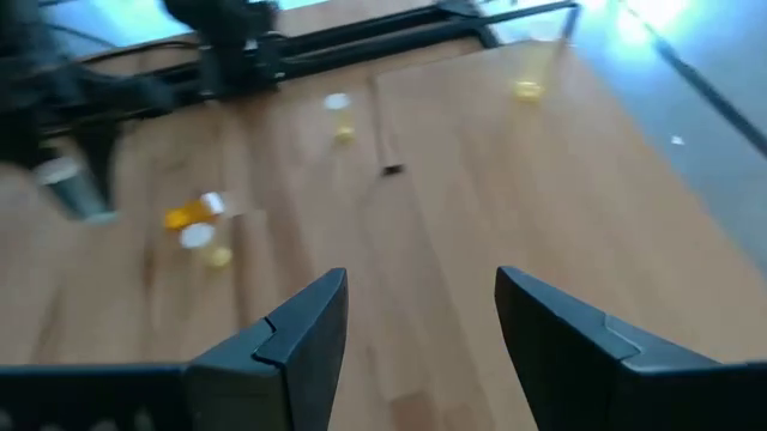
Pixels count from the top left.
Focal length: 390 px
### What lateral offset separates the orange bottle @ (x=192, y=214) from the gripper's fingertips? [inches] Return JSON. Use signs: + is right.
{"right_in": -9.8}

### How far to go forward till I'm level with the orange bottle @ (x=192, y=214)? [inches] Return JSON.
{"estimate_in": 13.2}

